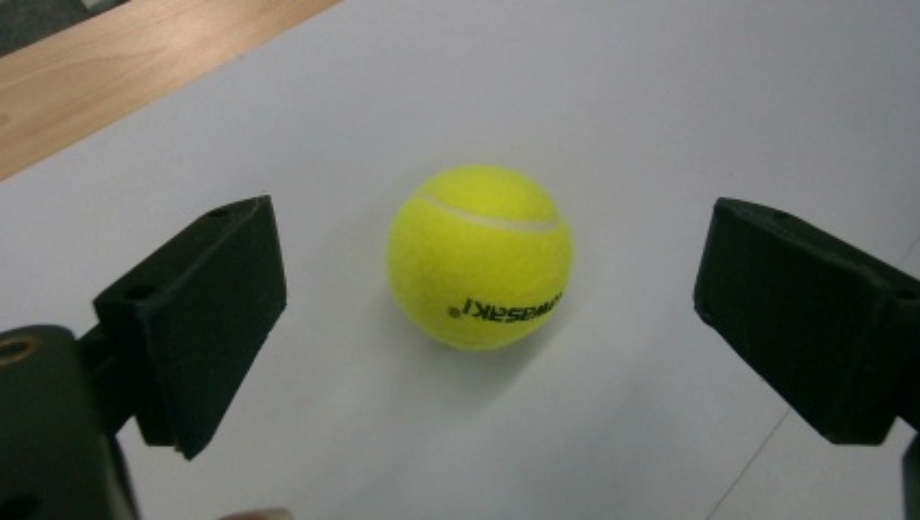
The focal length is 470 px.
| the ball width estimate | 62 millimetres |
